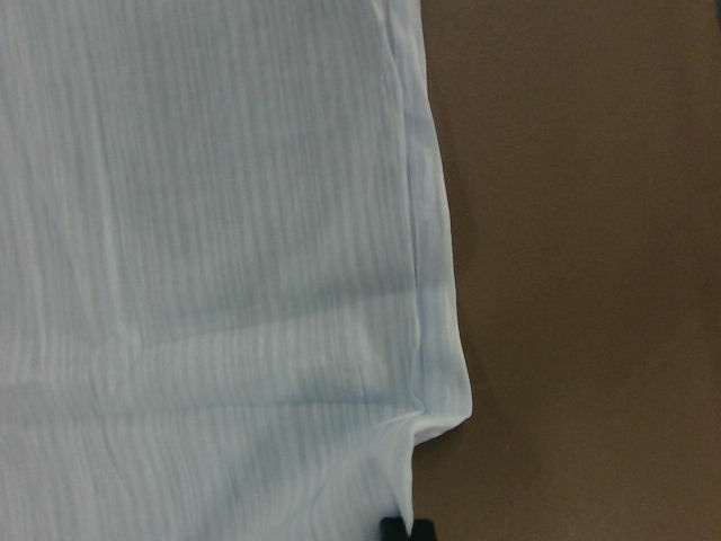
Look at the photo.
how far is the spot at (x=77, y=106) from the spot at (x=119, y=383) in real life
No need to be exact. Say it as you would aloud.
one hundred nine millimetres
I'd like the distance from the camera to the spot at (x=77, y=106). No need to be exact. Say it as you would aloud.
two hundred one millimetres
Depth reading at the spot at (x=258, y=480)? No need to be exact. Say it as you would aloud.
two hundred millimetres
